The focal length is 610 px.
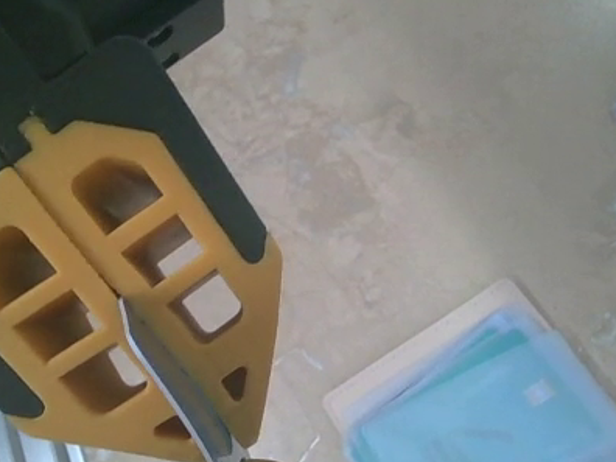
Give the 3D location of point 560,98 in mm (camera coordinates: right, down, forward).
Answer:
(124, -65, 324)

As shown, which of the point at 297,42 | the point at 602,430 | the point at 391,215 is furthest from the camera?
the point at 297,42

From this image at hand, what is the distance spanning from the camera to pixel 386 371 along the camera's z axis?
0.295 metres

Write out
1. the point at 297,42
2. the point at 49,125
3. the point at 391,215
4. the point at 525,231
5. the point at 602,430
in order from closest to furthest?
1. the point at 49,125
2. the point at 602,430
3. the point at 525,231
4. the point at 391,215
5. the point at 297,42

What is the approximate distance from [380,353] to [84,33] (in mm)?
243

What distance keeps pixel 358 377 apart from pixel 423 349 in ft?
0.111

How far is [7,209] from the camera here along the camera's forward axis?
0.273 feet

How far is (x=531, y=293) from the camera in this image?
29.1cm

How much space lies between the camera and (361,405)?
0.292m

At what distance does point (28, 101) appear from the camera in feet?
0.272

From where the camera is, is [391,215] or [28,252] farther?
[391,215]

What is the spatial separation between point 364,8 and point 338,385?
0.229 m

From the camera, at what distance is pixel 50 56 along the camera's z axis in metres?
0.083

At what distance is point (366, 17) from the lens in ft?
1.263

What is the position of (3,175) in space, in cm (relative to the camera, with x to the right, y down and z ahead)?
(-4.3, -0.8, 8.3)

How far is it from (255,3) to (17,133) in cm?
36.5

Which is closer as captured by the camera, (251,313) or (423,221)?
(251,313)

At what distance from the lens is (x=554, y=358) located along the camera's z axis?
0.887ft

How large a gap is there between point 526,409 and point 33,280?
23.0cm

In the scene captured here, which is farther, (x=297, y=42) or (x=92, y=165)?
(x=297, y=42)

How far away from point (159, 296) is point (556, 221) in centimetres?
25.0

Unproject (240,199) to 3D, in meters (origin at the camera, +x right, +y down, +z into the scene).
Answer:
(-0.011, -0.005, 0.095)

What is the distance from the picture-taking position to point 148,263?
9.6cm
